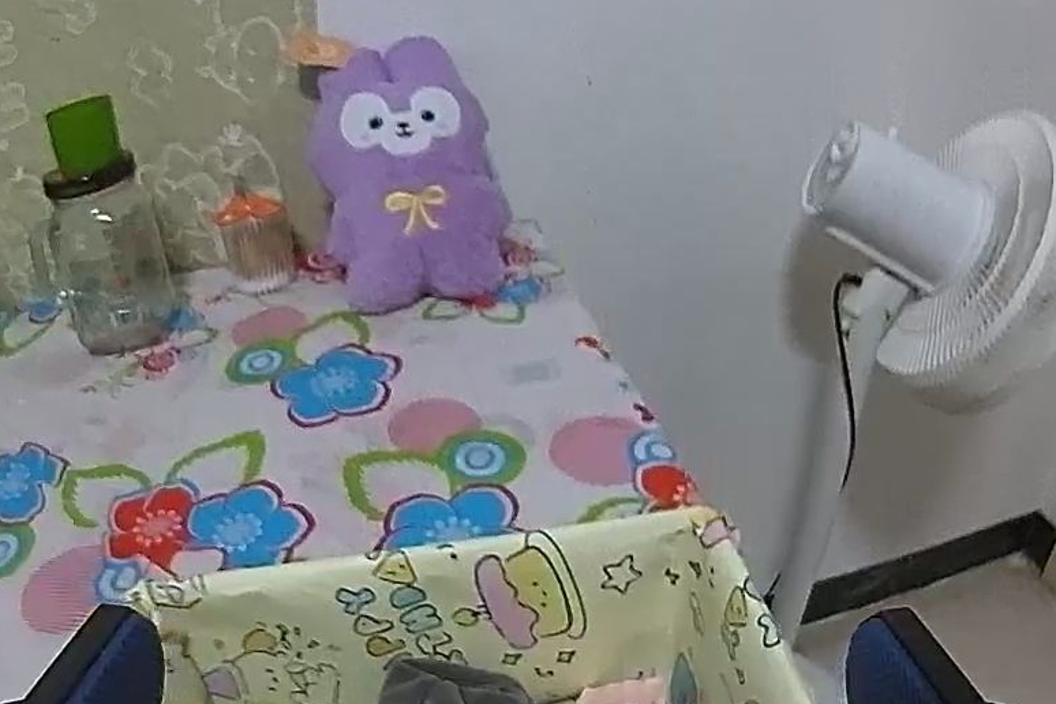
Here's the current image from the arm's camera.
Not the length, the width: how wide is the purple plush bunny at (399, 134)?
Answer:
Around 123 mm across.
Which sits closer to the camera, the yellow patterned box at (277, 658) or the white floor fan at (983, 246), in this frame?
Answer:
Closer: the yellow patterned box
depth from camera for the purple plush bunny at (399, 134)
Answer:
Approximately 599 mm.
